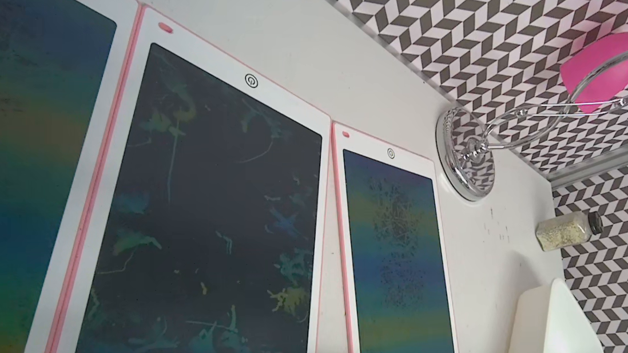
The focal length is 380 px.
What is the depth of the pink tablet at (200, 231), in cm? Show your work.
Actual span ≈ 19.0 cm
Opposite edges: (91, 205), (315, 260)
Apparent span = √((315 − 91)² + (260 − 205)²) = 231 px
Distance = focal length × actual span / apparent span = 380 × 19.0 / 231 = 31.3 cm
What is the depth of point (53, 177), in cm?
25.3
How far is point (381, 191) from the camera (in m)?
0.484
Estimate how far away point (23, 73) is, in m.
0.254
